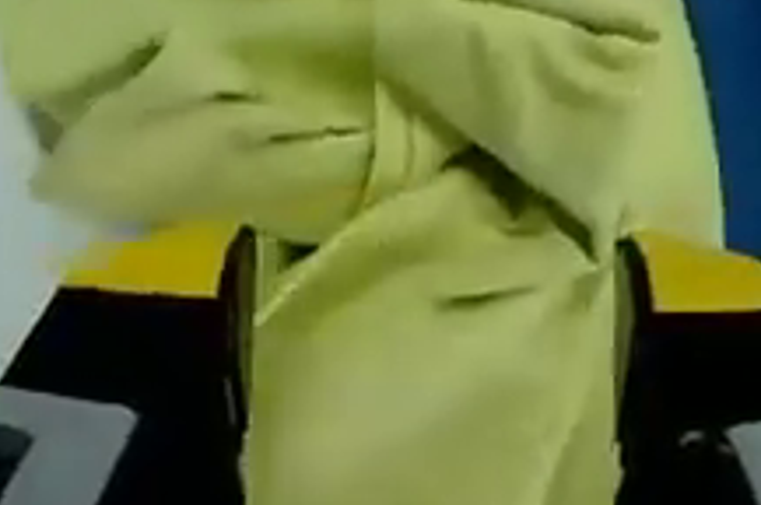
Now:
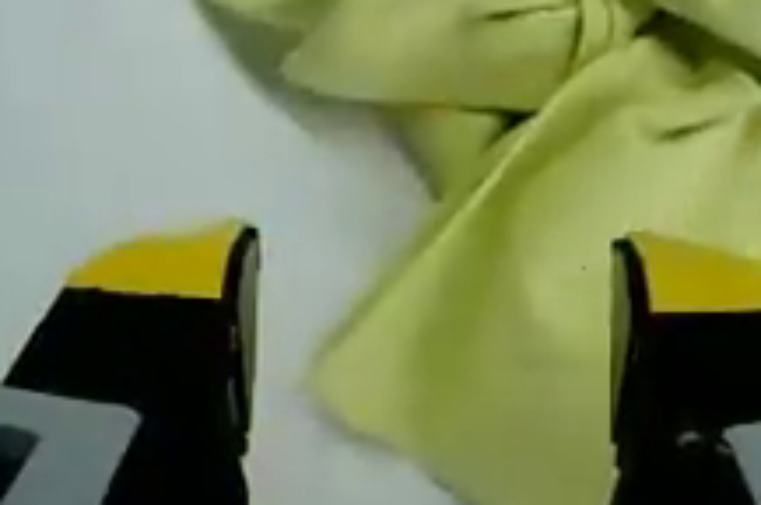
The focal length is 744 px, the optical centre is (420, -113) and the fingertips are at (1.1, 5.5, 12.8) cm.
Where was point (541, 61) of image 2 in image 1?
[328, 190]
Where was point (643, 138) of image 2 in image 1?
[427, 305]
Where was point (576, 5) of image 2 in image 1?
[371, 129]
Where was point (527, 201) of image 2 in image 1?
[297, 361]
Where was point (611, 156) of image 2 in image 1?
[386, 323]
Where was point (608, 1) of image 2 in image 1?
[411, 126]
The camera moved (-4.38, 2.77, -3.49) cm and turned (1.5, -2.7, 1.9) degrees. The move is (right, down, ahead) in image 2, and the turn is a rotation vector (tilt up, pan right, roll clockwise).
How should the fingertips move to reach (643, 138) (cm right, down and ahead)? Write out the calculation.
Same point in image 1: (427, 305)
Lens distortion: too large to triangulate
Estimated depth ≈ 16.6 cm
Right of the camera ≈ 5.4 cm
Down from the camera ≈ 6.0 cm
Offset = (right, down, depth) - fingertips = (5.4, 6.0, 16.6) - (1.1, 5.5, 12.8) = (4.3, 0.5, 3.8) cm
Would the fingertips close on that exact spot? no
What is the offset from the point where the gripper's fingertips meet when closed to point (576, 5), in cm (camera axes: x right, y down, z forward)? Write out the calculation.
Same point in image 1: (371, 129)
Lens distortion: small
Corrected for the turn = (371, 129) rotated by (-1.5, 2.7, -1.9) degrees = (414, 151)
Disparity in x = 414 - 576 = -162 px
Pixels from centre = 414 - 420 = -6 px
Depth = (focal length × move right - pixels from centre × move ahead) / disparity = (744 × (-4.38) - (-6) × (-3.49)) / (-162) = (-3258.72 - 20.94) / (-162) = -3279.66 / (-162) = 20.2 cm
Right of the camera ≈ 4.4 cm
Down from the camera ≈ 3.3 cm
Offset = (right, down, depth) - fingertips = (4.4, 3.3, 20.2) - (1.1, 5.5, 12.8) = (3.3, -2.2, 7.4) cm
Would the fingertips close on that exact spot? no
